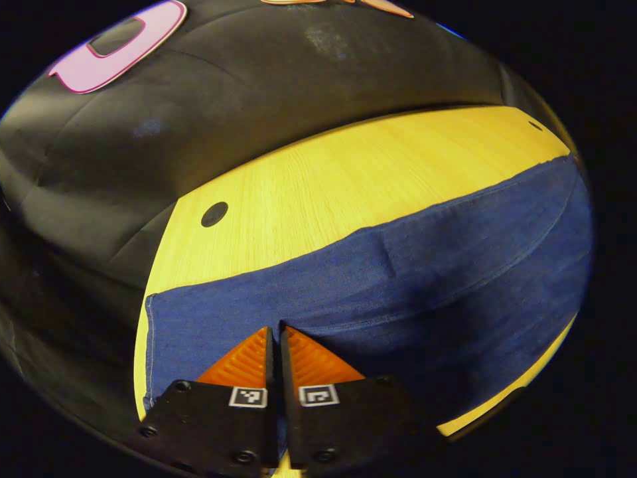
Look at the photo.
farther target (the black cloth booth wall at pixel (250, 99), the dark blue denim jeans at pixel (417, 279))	black cloth booth wall
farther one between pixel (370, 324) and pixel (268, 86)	pixel (268, 86)
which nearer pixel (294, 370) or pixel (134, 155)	pixel (294, 370)
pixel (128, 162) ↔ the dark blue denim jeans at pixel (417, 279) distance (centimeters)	50.4
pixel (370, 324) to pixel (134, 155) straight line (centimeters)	47.6
